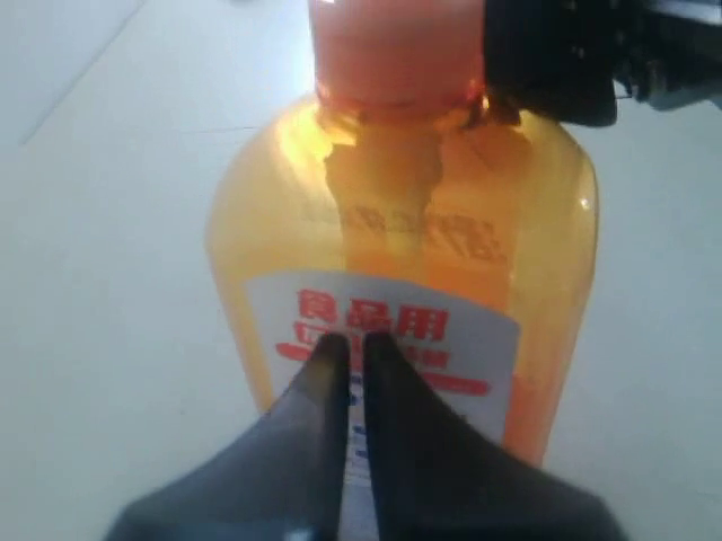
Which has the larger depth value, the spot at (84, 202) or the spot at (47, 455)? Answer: The spot at (84, 202).
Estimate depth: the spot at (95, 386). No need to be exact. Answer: 34 cm.
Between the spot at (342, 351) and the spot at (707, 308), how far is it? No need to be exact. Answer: 34 cm.
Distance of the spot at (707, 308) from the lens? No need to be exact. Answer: 36 cm.
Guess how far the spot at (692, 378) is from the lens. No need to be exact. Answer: 32 cm.
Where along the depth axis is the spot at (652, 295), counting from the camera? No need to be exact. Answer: 37 cm.
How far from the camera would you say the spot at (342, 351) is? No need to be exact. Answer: 11 cm.
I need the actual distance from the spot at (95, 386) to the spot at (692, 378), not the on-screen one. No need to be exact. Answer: 35 cm.
